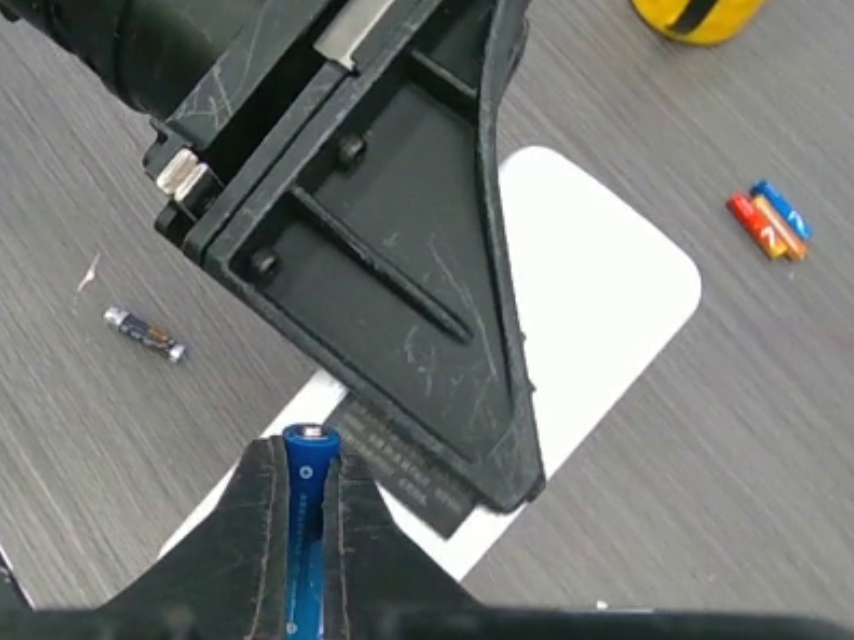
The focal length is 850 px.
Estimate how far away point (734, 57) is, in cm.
54.5
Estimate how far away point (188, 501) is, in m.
0.39
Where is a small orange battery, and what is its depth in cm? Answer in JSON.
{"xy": [764, 235], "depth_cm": 48.0}
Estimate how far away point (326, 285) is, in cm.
17.9
